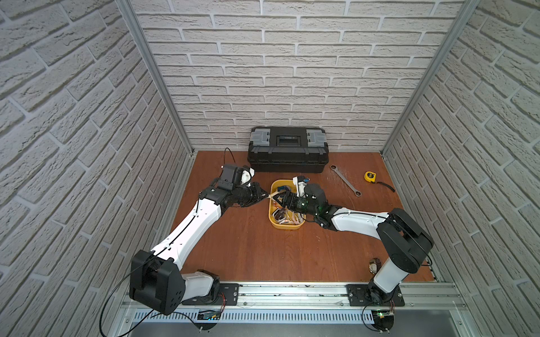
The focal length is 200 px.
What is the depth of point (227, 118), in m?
1.108
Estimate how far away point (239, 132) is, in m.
1.179
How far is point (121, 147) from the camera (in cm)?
71.3
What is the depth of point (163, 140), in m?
0.982
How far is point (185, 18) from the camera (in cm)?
74.9
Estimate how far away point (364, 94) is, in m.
0.999
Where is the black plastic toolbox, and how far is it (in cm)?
(279, 149), 99.6 cm
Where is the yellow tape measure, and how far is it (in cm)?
(370, 176), 108.8 cm
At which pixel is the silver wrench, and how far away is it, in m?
(333, 167), 1.147 m
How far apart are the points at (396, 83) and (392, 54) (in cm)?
14.8
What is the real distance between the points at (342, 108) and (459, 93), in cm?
45.6
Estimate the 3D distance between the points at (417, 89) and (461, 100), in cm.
23.5
